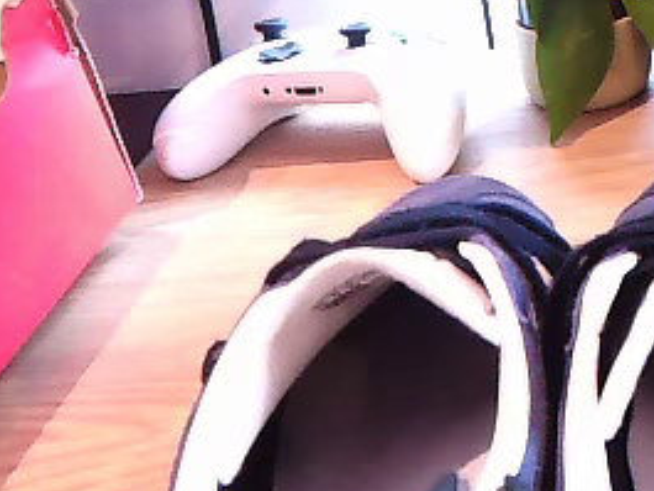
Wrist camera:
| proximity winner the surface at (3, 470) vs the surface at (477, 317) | surface at (477, 317) |
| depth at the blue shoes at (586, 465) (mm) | 211 |
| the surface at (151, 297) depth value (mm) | 474 |
